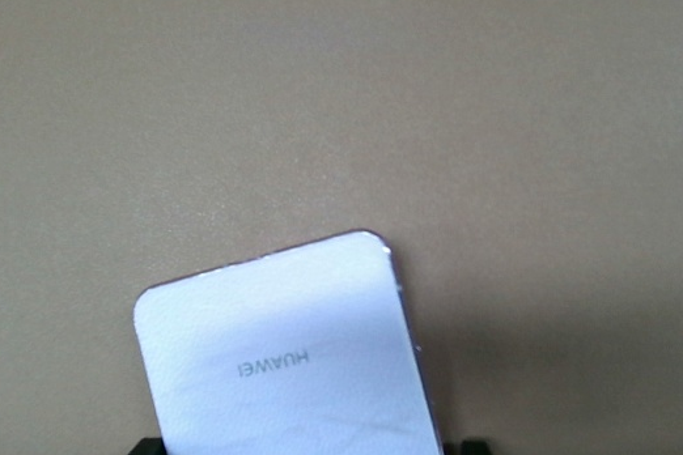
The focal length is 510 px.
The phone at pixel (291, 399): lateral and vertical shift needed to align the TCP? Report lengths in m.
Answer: 0.006 left; 0.028 up
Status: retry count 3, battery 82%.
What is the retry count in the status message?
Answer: 3 retries
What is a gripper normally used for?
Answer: Grasping and holding objects
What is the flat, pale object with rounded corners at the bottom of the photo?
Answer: Most likely a phone
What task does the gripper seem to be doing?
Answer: It seems to be gripping or picking up a flat, pale object from a brown surface.
